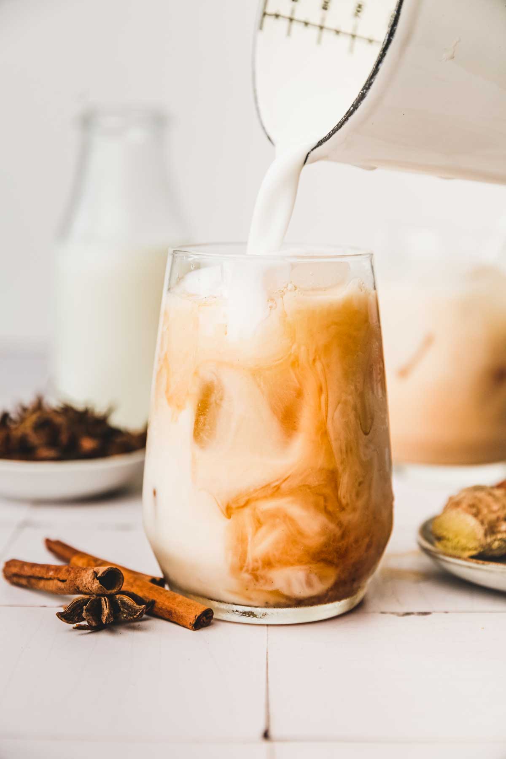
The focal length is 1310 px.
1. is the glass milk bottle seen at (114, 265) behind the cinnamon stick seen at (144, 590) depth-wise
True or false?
True
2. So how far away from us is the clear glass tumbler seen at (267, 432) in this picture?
39.2 cm.
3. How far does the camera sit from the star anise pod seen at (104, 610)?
Depth: 40.3 cm.
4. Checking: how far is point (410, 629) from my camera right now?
It's roughly 41.0 cm from the lens.
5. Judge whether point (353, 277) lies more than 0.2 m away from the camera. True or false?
True
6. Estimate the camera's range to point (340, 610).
41.5 cm.
